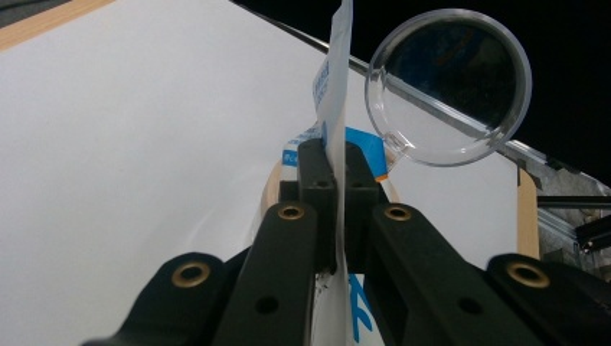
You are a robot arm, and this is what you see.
How far does the point at x=95, y=147 lie from the point of view of this shot? Roughly 24.6 cm.
Pick the nearer of the point at x=388, y=281 and the point at x=539, y=183. The point at x=388, y=281.
In this picture, how far from the camera is the point at x=349, y=202? Roughly 8.6 cm.
Which object has the greater depth, the point at x=577, y=134 or the point at x=18, y=316? The point at x=577, y=134.
What's the distance from my viewpoint to the point at x=454, y=154? Roughly 16.8 cm.
how far away is the point at x=539, y=183 from the point at x=454, y=154 Roughly 162.7 cm.
